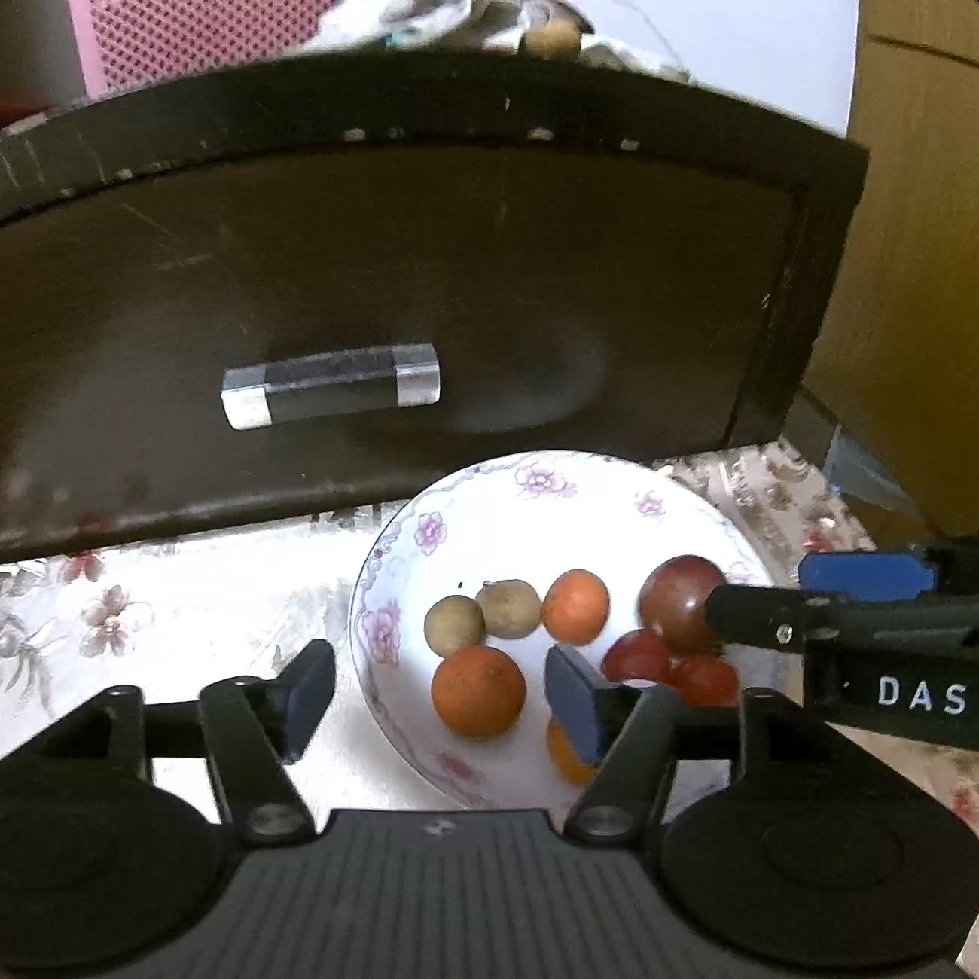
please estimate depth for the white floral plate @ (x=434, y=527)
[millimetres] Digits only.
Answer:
261
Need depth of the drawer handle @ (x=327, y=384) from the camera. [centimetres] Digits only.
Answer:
21.9
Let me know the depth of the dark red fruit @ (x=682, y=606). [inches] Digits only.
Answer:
8.1
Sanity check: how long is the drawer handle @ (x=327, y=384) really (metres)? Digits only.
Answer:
0.090
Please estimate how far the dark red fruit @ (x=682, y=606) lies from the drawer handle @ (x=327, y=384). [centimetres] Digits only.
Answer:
16.7
